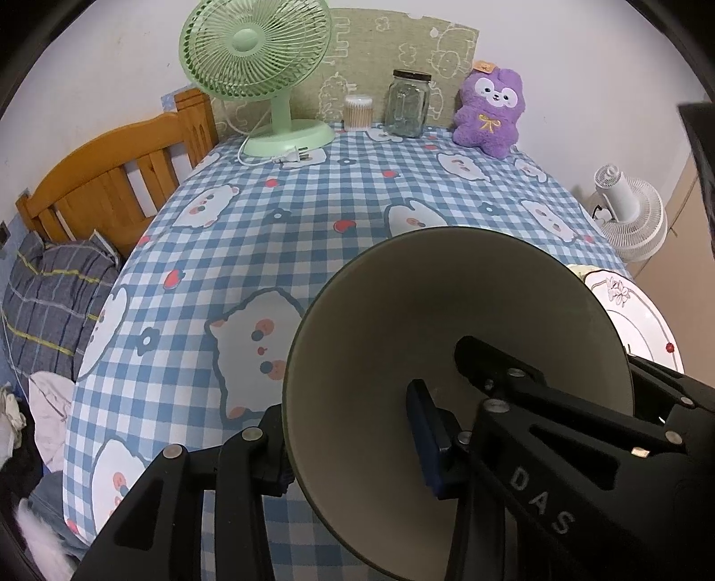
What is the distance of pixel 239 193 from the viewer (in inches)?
12.10

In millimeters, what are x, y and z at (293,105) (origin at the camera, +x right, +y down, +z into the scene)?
(-141, -437, 446)

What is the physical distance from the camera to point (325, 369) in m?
0.09

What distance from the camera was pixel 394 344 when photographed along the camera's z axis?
11.6cm

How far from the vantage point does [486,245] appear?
10.2 cm

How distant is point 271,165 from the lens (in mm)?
355

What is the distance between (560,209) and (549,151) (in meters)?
0.36

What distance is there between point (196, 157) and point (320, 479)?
671mm

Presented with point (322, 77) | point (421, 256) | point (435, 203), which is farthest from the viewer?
point (322, 77)

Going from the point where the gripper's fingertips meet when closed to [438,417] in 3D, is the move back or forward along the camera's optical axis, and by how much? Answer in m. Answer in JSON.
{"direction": "back", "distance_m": 0.045}

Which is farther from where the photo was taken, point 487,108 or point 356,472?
point 487,108

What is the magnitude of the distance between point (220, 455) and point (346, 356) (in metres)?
0.06

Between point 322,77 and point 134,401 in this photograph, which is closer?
point 134,401

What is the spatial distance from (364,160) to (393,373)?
0.36 metres

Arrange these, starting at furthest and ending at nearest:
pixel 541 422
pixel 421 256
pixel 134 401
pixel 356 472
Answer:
1. pixel 134 401
2. pixel 421 256
3. pixel 356 472
4. pixel 541 422

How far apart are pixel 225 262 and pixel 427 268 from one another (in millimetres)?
203

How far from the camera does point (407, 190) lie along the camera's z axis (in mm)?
319

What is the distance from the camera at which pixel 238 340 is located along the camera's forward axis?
0.19 m

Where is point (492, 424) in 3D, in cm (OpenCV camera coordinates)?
(3.1, 2.7, 5.7)

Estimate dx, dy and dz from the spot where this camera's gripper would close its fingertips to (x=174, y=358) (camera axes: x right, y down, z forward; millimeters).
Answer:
(-146, 1, 46)

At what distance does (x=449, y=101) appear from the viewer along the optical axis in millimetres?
450

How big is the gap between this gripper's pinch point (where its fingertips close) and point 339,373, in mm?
41

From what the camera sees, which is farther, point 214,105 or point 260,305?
point 214,105

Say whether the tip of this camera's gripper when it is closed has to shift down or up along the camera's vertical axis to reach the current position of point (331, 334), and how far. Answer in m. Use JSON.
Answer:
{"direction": "up", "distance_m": 0.028}

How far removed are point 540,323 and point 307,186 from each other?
1.008ft

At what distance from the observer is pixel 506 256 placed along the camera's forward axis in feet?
0.33

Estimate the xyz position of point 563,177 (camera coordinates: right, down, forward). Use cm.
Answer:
(60.8, -40.5, 58.3)
